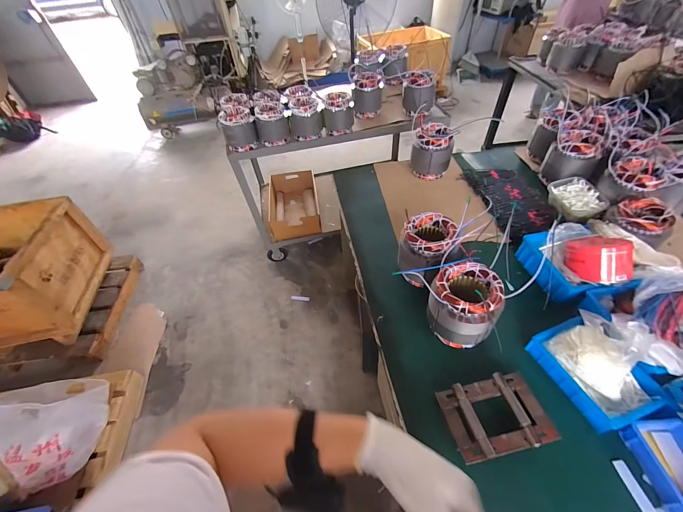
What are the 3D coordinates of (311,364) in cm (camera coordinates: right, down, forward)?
(-16.1, 58.3, 157.6)

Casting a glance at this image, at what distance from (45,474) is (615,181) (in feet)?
7.453

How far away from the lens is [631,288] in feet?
2.349

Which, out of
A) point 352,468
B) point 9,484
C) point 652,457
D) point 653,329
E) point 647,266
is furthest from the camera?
point 9,484

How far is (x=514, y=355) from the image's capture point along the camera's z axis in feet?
2.306

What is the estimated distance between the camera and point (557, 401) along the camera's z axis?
2.106 feet

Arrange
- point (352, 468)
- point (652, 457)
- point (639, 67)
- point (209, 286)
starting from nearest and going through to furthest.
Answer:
point (352, 468)
point (652, 457)
point (639, 67)
point (209, 286)

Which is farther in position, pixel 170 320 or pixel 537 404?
pixel 170 320

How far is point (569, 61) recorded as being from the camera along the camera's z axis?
67.93 inches

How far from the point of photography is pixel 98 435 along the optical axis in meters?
1.238

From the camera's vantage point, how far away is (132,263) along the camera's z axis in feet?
6.788

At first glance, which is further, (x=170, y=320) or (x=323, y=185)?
(x=323, y=185)

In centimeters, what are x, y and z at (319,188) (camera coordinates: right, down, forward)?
(-15.7, -48.2, 209.2)

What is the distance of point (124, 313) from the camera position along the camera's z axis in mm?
1809

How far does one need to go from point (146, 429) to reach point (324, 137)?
164.1 cm

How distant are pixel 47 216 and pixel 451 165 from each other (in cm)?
205.2

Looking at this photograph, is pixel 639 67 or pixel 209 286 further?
pixel 209 286

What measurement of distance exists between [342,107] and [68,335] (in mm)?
1819

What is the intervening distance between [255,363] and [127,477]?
1.394 metres

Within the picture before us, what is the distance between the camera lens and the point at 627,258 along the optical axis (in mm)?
713

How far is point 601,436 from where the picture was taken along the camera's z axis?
23.56 inches

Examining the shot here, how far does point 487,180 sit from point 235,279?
5.205 ft

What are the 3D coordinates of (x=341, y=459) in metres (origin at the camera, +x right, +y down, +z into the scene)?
(0.000, 0.216, 0.311)
